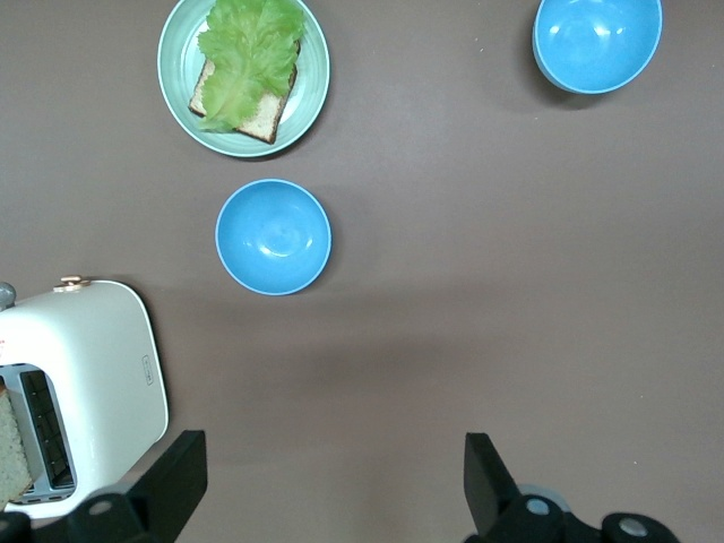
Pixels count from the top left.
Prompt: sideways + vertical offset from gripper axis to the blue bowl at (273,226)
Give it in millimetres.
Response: left: 106 mm; up: 90 mm

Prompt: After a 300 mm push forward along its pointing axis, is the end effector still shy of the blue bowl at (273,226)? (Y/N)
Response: Y

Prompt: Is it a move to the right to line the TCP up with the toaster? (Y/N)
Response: N

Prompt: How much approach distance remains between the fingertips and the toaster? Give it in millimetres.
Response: 265 mm

